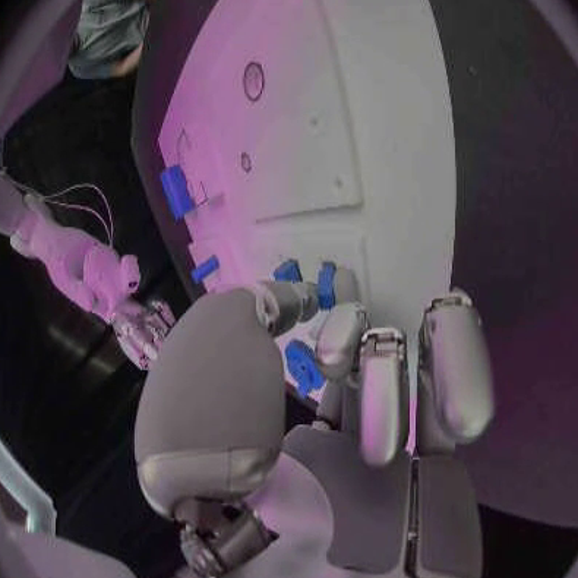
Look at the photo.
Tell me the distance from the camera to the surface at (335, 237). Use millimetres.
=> The depth is 124 mm.
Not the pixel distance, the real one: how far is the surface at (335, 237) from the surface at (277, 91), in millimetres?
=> 84 mm
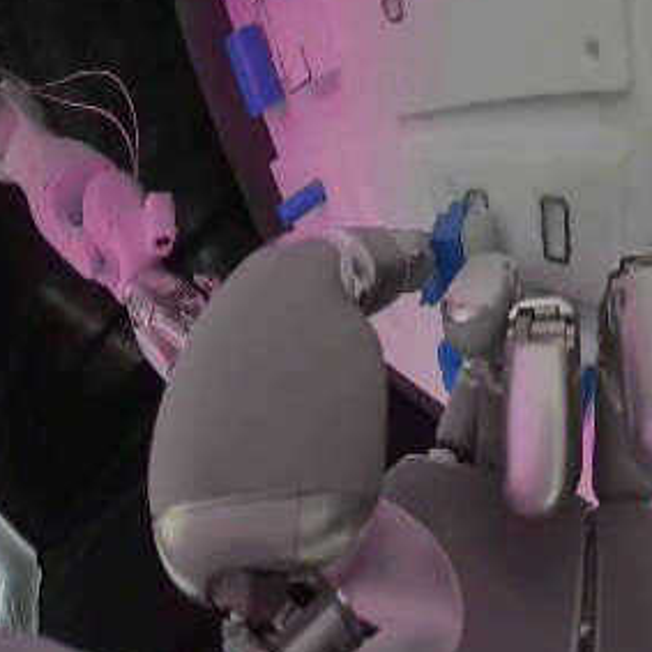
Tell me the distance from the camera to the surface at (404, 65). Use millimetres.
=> The depth is 112 mm.
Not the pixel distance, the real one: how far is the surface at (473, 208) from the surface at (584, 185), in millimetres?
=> 50 mm
